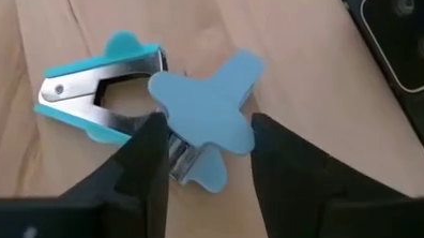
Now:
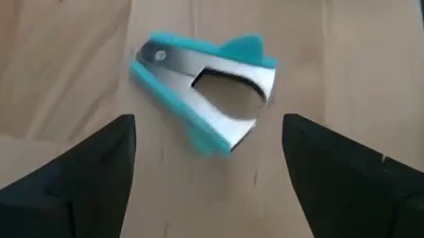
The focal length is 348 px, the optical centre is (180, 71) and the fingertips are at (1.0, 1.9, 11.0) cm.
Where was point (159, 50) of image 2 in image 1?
[56, 85]
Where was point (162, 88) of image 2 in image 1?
[71, 119]
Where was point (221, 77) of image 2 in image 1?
[120, 82]
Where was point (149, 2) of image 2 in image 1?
[39, 44]
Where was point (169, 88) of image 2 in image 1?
[77, 116]
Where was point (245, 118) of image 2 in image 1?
[153, 108]
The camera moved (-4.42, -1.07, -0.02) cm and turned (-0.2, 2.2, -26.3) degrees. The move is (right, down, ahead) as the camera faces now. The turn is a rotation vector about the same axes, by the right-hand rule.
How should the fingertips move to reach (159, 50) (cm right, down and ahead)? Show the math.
In image 1: (56, 85)
Lens distortion: small
Without the rotation = (56, 85) rotated by (0.2, -2.2, 26.3) degrees = (48, 24)
Disparity in x = 48 - 159 = -111 px
Pixels from centre = 48 - 180 = -132 px
Depth = (focal length * move right - pixels from centre * move ahead) / disparity = (348 * (-4.42) - (-132) * (-0.02)) / (-111) = (-1538.16 - 2.64) / (-111) = -1540.8 / (-111) = 13.9 cm
Right of the camera = (x - centre x) * depth / focal length = (159 - 180) * 13.9 / 348 = -0.8 cm
Down from the camera = (y - centre y) * depth / focal length = (50 - 71) * 13.9 / 348 = -0.8 cm
Offset = (right, down, depth) - fingertips = (-0.8, -0.8, 13.9) - (1.0, 1.9, 11.0) = (-1.8, -2.7, 2.9) cm
Between the fingers? no
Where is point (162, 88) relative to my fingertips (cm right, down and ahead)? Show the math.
In image 1: (71, 119)
Lens distortion: small
Without the rotation = (71, 119) rotated by (0.2, -2.2, 26.3) degrees = (47, 61)
Disparity in x = 47 - 162 = -115 px
Pixels from centre = 47 - 180 = -133 px
Depth = (focal length * move right - pixels from centre * move ahead) / disparity = (348 * (-4.42) - (-133) * (-0.02)) / (-115) = (-1538.16 - 2.66) / (-115) = -1540.82 / (-115) = 13.4 cm
Right of the camera = (x - centre x) * depth / focal length = (162 - 180) * 13.4 / 348 = -0.7 cm
Down from the camera = (y - centre y) * depth / focal length = (88 - 71) * 13.4 / 348 = 0.7 cm
Offset = (right, down, depth) - fingertips = (-0.7, 0.7, 13.4) - (1.0, 1.9, 11.0) = (-1.7, -1.2, 2.4) cm
Between the fingers? no
